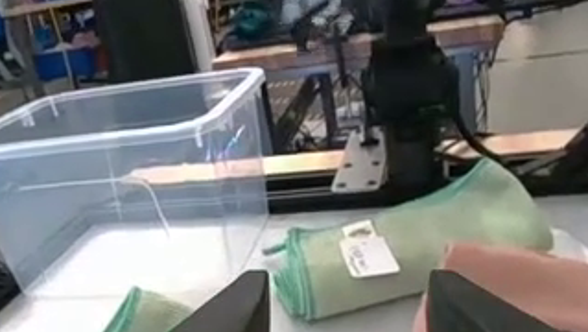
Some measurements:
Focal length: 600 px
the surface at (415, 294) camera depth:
0.45 m
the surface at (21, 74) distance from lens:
5.16 m
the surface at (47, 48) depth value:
5.03 m
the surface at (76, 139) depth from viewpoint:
0.46 m
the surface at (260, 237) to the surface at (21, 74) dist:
5.19 m
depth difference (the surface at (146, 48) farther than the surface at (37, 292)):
3.14 m
